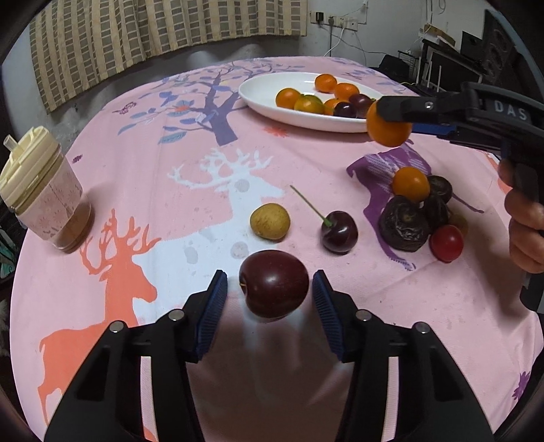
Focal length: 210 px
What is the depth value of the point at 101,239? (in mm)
Approx. 150 mm
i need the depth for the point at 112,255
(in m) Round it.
Approx. 0.14 m
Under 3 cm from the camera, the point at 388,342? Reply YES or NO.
NO
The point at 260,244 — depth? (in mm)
Approx. 148 mm
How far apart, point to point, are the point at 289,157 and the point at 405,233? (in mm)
Approx. 133 mm
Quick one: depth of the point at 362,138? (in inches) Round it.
Approx. 9 in
